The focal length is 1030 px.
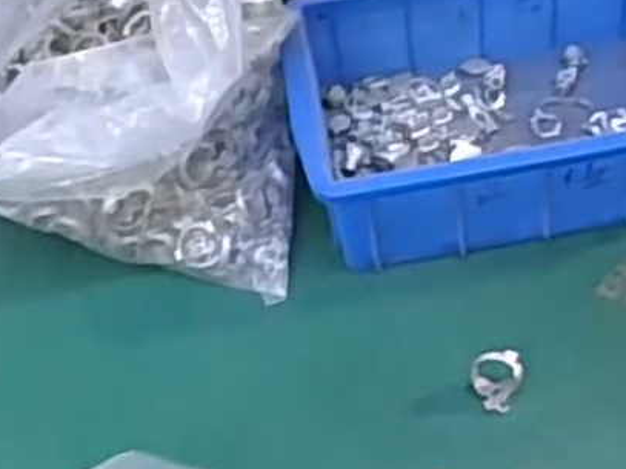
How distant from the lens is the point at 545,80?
2.085 feet

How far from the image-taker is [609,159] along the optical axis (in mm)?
519

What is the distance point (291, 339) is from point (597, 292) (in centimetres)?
16.1

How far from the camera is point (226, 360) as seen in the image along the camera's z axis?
21.26 inches

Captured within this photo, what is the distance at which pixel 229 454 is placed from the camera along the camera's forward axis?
0.50 meters

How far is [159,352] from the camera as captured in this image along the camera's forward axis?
1.806 feet

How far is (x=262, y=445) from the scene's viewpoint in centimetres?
49.8

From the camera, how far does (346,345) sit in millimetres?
526

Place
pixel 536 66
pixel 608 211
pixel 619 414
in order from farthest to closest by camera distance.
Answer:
pixel 536 66
pixel 608 211
pixel 619 414

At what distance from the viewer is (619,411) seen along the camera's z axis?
1.601 feet

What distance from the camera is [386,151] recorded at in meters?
0.61

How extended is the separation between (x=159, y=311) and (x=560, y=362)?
217 mm

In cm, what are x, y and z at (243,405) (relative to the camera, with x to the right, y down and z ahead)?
(-3.4, 8.4, 51.8)

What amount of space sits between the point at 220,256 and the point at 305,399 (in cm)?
9.7

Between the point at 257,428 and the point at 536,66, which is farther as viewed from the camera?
the point at 536,66

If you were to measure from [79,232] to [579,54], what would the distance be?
322 mm

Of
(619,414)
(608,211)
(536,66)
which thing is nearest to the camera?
(619,414)

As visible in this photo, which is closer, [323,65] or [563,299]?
[563,299]

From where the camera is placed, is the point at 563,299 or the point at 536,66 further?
the point at 536,66

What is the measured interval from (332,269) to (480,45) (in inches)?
7.58

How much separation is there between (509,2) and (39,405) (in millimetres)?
360

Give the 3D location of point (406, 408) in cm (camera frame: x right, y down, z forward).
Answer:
(4.5, 8.3, 49.4)

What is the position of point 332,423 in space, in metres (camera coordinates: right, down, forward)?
(0.010, 0.090, 0.496)
